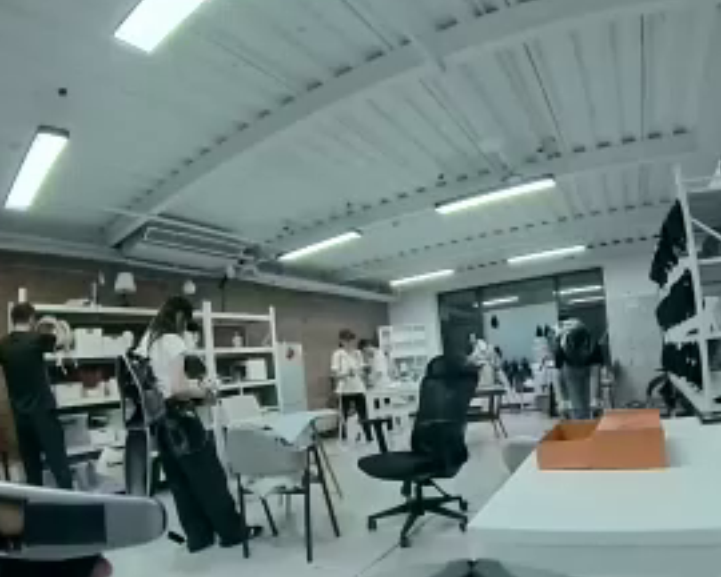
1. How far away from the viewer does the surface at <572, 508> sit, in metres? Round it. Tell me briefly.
Roughly 0.5 m.
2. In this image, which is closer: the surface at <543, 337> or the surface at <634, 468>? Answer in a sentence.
Pretty sure it's the surface at <634, 468>.
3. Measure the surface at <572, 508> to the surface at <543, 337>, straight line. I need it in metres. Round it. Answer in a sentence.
I'd say 4.9 m.
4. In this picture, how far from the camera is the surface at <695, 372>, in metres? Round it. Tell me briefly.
Approximately 1.7 m.
